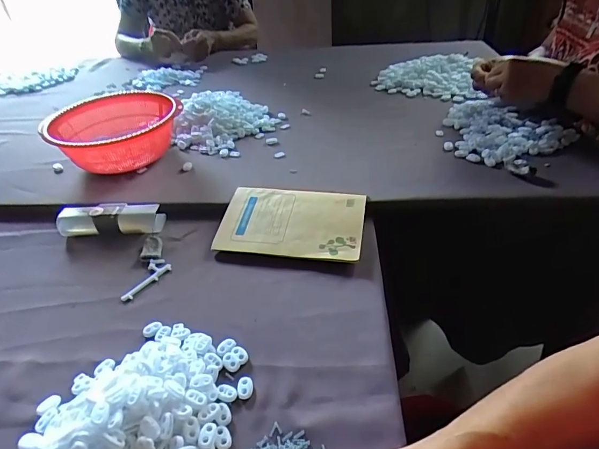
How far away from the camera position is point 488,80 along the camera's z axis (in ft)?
2.523

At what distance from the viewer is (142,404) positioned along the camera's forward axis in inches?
15.00

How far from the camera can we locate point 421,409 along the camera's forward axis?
2.960 ft

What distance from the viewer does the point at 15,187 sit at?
0.760 m

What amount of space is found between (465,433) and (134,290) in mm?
417

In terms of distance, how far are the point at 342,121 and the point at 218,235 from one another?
0.411 meters

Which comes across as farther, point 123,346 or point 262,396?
point 123,346

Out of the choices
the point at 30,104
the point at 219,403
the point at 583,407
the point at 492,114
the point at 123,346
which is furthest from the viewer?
the point at 30,104

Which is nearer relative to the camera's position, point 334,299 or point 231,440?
point 231,440

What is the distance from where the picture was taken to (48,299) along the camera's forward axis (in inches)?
21.24

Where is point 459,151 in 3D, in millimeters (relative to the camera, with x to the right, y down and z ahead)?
(292, -133, 746)

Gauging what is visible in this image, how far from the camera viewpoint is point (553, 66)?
677mm

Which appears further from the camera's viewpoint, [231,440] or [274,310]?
[274,310]

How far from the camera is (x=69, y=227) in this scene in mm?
625

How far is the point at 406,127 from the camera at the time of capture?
879 mm

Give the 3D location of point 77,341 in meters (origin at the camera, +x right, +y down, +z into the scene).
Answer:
(-0.264, 0.139, 0.480)

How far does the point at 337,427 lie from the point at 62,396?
0.942 ft

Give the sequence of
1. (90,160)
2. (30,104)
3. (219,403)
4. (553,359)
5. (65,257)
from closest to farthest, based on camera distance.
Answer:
(553,359)
(219,403)
(65,257)
(90,160)
(30,104)

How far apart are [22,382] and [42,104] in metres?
0.979

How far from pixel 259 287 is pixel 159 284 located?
13.8 cm

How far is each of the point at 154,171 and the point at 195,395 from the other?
47.7 centimetres

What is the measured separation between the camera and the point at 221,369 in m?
0.431

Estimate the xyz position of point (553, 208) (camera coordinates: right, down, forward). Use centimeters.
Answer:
(39.5, -2.6, 63.7)
